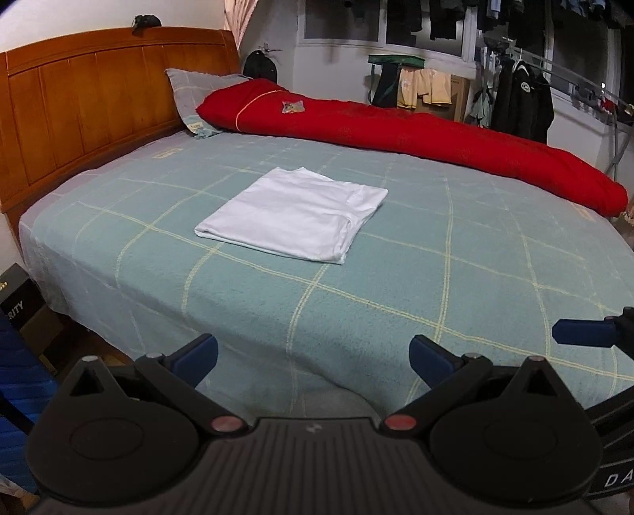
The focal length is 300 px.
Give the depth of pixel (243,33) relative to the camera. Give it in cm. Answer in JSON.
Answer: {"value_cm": 130.9}
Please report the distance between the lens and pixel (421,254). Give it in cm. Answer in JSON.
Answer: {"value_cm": 40.2}
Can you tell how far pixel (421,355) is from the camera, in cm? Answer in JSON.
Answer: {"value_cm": 11.7}
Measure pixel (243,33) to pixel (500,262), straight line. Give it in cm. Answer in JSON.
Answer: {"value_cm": 180.8}
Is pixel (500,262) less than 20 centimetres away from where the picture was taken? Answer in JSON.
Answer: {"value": false}
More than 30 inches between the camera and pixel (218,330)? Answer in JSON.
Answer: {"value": false}
